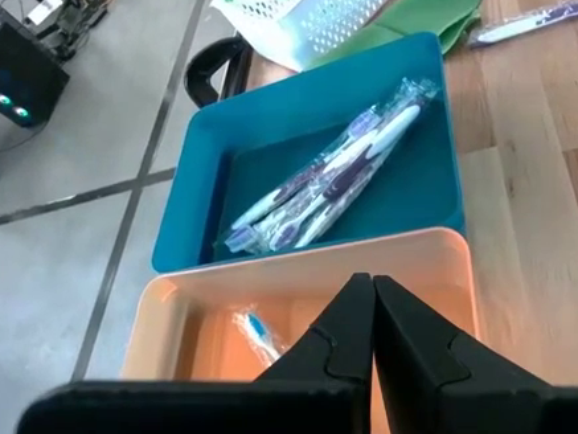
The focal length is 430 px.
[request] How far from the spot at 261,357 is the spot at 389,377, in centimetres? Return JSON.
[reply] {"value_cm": 27.1}
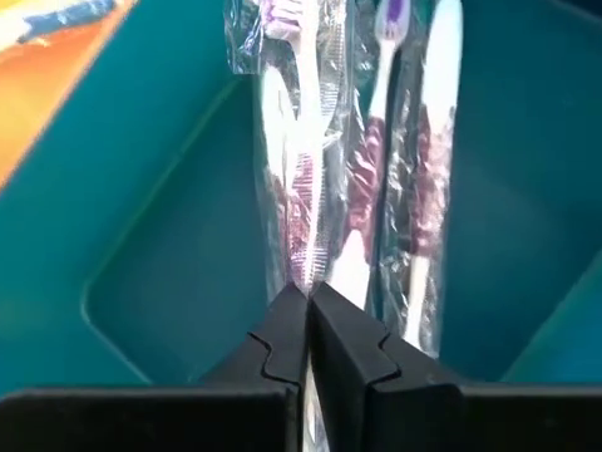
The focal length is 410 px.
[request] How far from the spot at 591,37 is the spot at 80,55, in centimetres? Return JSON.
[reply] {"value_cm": 23.0}
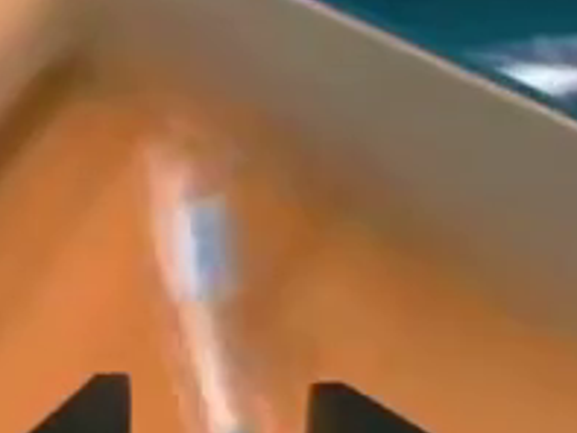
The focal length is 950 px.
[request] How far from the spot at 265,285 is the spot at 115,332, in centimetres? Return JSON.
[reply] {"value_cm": 4.3}
